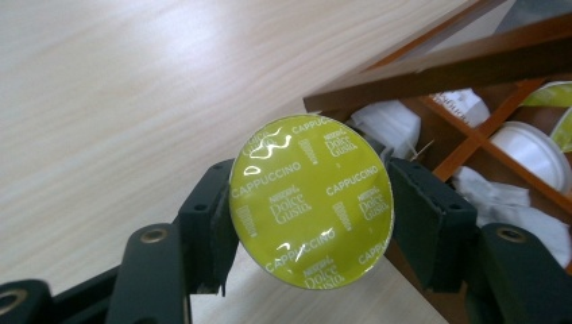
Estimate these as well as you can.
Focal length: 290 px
Distance of point (453, 146) from the lens? Use inches. Round it. Answer in JSON.
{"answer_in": 7}
How far from the camera would you say point (108, 60) is? Use inches. Round it. Answer in JSON.
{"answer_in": 9}
What's the z-distance of point (232, 243) from the camera? Use inches. Round it. Answer in JSON.
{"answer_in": 3}
